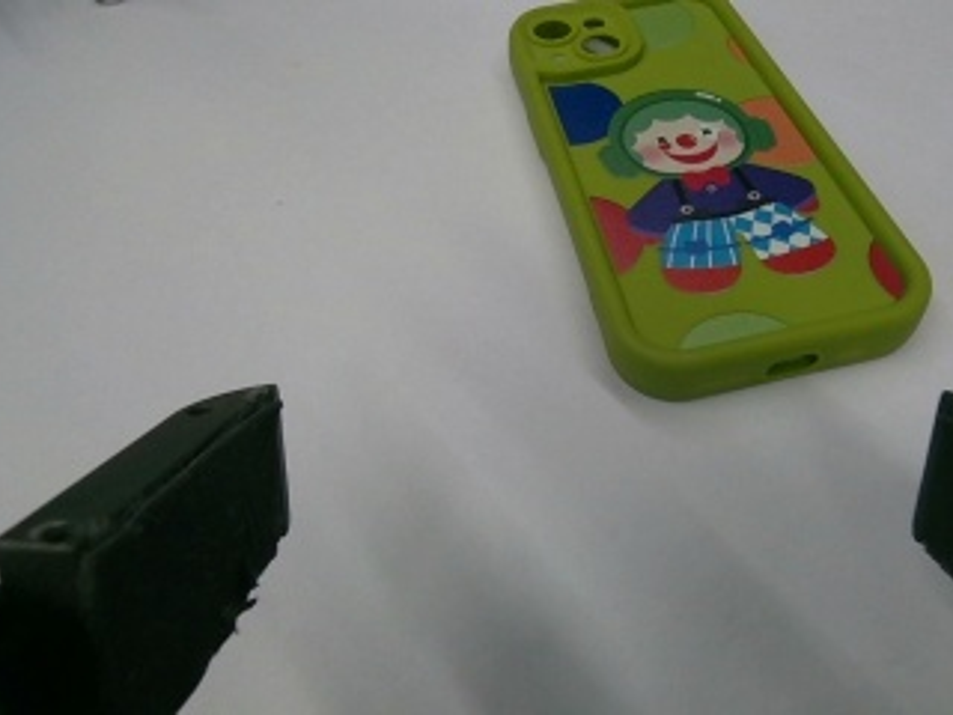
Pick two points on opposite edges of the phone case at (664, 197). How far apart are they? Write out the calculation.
Physical size: about 7.5 cm
Endpoints: (570, 230), (832, 140)
Apparent size = sqrt((832 - 570)^2 + (230 - 140)^2) = 277 px
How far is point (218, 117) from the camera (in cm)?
22.0
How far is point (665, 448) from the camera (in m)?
0.14
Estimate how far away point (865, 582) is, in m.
0.12
